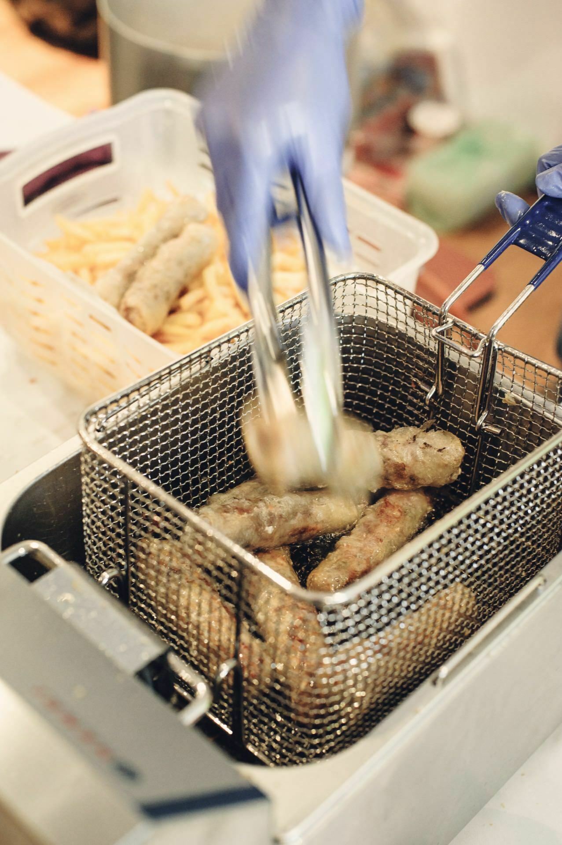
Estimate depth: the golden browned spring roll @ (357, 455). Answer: 675 mm
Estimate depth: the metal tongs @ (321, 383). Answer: 619 mm
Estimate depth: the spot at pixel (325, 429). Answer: 630 mm
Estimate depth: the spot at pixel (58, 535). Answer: 697 mm
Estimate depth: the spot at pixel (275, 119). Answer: 595 mm
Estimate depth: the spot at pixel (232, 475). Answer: 751 mm
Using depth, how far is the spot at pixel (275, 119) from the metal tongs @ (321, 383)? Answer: 129 mm
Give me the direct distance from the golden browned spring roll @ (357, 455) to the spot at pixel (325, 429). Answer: 51 mm
